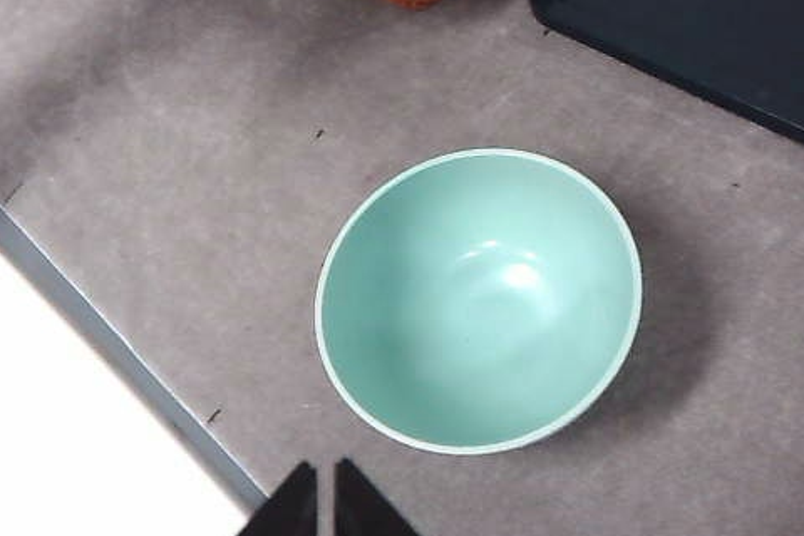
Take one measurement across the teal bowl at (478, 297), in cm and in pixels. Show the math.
Physical size ≈ 12.8 cm
Edge pixels: (317, 301), (640, 301)
Size in the image = 640 - 317 = 323 px
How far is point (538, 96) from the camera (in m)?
0.356
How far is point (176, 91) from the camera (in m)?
0.453
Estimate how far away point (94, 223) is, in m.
0.441
